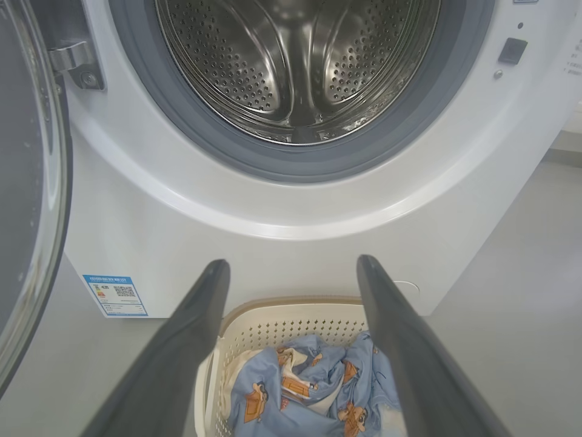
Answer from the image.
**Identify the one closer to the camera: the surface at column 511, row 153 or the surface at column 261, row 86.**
The surface at column 511, row 153

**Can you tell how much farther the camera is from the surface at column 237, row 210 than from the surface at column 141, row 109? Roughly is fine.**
Roughly 80 millimetres

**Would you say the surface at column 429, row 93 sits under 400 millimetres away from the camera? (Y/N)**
Y

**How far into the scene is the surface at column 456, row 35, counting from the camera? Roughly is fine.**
Roughly 273 millimetres

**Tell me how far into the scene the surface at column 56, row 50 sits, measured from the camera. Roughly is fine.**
Roughly 232 millimetres

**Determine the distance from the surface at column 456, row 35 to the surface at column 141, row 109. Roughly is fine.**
Roughly 308 millimetres

